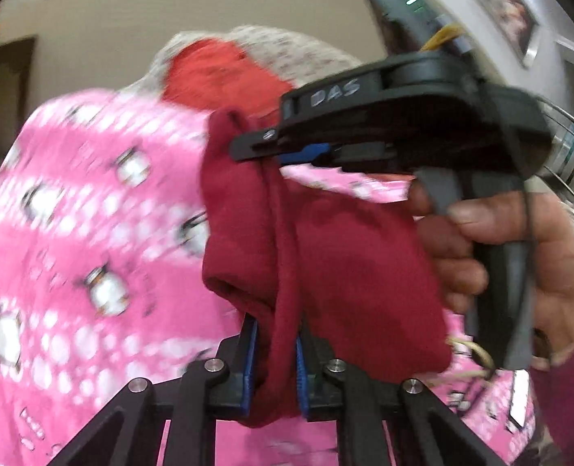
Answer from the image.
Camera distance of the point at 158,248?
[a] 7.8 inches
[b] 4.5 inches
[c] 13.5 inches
a
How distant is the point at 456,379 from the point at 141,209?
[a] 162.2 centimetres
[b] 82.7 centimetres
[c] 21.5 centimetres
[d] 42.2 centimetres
d
